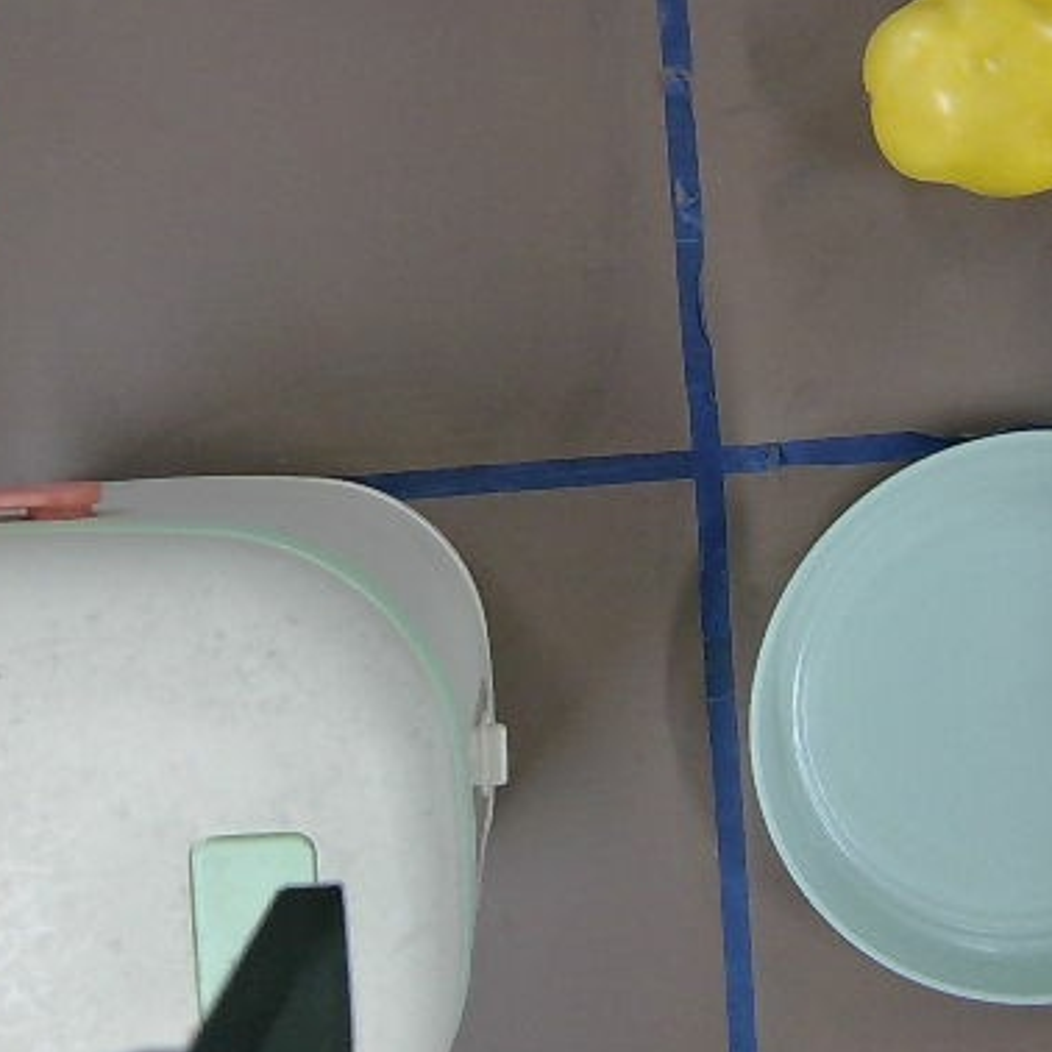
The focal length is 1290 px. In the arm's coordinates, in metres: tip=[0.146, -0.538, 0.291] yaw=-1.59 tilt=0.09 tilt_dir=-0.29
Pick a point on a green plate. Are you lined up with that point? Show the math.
Green plate: pixel (1042, 674)
Going straight down, the gripper lands at: (656, 578)
Offset right in the picture: about 0.136 m
Offset up in the picture: about -0.036 m
Picture right, in the arm's axes = (cos(yaw), sin(yaw)) = (cos(-1.59), sin(-1.59)) = (-0.019, -1.000)
Picture up, in the arm's axes = (-sin(yaw), cos(yaw)) = (1.000, -0.019)
Move = offset right * picture right + offset up * picture up = 0.136 * (-0.019, -1.000) + (-0.036) * (1.000, -0.019) = (-0.039, -0.135) m
New position = tip + move = (0.146, -0.538) + (-0.039, -0.135) = (0.107, -0.673) m
Distance to move = sqrt((-0.039)^2 + (-0.135)^2) = 0.141 m
Lined up (within 0.02 m)? 0.141 >= 0.02, so no
